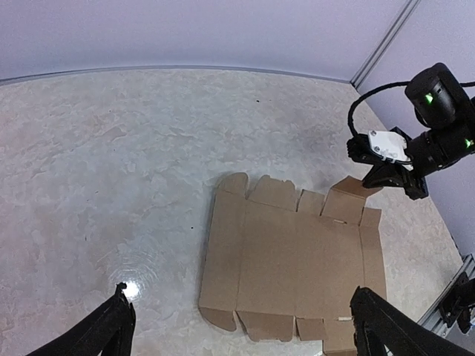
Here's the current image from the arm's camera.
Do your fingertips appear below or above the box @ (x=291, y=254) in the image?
Below
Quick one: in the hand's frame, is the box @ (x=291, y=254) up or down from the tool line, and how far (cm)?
Down 19.0 cm
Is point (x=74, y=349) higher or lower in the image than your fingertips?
Lower
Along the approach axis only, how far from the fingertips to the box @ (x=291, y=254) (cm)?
23.7 cm
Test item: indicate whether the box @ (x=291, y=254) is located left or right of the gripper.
Right
